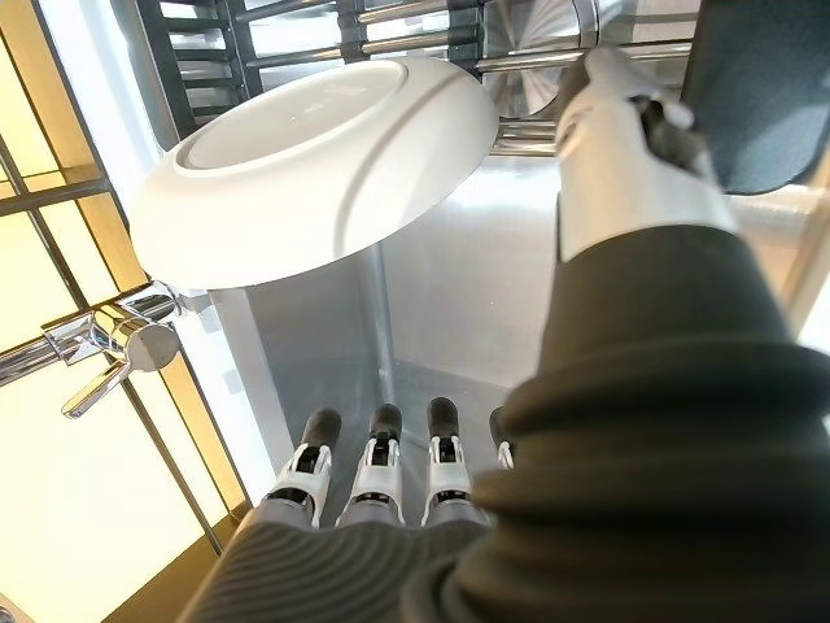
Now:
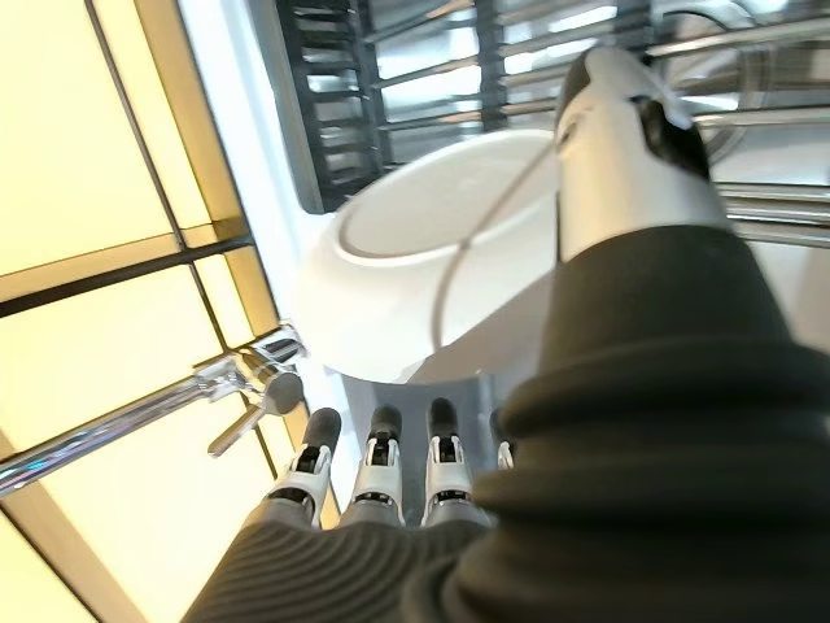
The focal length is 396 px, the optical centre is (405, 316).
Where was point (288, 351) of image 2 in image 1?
[161, 307]
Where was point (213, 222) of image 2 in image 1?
[62, 169]
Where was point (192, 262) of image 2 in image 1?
[37, 209]
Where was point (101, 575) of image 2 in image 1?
out of view
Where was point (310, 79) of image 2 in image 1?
[160, 1]
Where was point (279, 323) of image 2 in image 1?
[149, 279]
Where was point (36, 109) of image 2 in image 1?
out of view
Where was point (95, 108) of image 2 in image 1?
out of view
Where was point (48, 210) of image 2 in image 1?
out of view
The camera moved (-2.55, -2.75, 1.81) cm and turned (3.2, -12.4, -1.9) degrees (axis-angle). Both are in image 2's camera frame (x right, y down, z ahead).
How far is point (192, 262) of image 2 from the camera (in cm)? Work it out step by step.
Match in image 1: (37, 209)
Lens distortion: small
Without the rotation = (37, 209) rotated by (-3.2, 12.4, 1.9) degrees = (178, 238)
Parallax in y = 238 - 262 = -24 px
Pixels from centre = 238 - 316 = -78 px
Depth = (focal length · move down - pixels from centre · move ahead) / parallax = (396 · (-2.75) - (-78) · 1.81) / (-24) = (-1089 - (-141.18)) / (-24) = -947.82 / (-24) = 39.5 cm
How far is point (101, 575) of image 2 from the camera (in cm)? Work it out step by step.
Match in image 1: out of view, so can't triangulate
Depth ≈ 42.4 cm
